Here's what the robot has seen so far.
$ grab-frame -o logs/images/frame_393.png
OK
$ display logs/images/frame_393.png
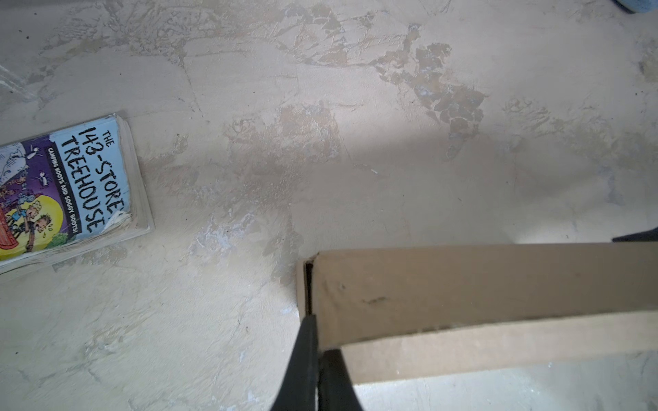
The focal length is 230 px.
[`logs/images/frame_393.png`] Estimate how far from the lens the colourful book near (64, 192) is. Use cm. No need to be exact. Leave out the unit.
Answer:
23
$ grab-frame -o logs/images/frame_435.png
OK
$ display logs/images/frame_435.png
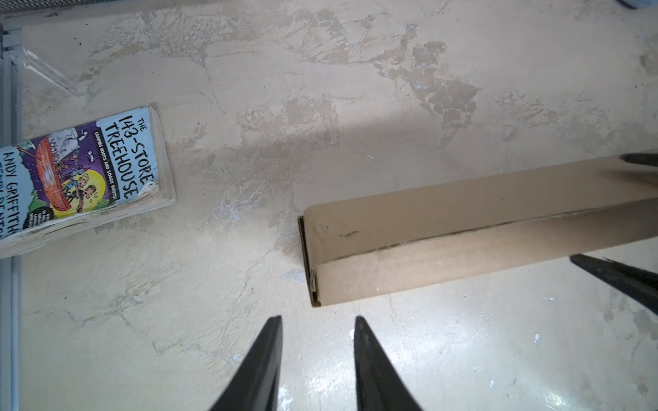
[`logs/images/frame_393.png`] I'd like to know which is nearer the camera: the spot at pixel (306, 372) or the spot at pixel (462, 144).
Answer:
spot at pixel (306, 372)
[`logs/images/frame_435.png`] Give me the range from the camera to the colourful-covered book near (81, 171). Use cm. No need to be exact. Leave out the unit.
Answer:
28
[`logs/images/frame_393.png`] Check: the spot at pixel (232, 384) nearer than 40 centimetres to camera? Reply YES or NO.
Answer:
YES.
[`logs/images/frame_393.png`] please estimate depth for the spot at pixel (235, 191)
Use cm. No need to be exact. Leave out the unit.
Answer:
27
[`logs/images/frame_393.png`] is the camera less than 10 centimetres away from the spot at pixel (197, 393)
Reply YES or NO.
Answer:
NO.
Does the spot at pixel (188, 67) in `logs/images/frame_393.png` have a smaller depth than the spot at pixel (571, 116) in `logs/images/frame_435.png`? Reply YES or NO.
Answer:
YES.
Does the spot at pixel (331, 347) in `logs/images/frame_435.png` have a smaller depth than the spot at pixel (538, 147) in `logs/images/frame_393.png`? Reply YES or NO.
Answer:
YES.
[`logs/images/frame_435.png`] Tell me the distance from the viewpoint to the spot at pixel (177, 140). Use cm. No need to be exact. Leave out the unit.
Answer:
32
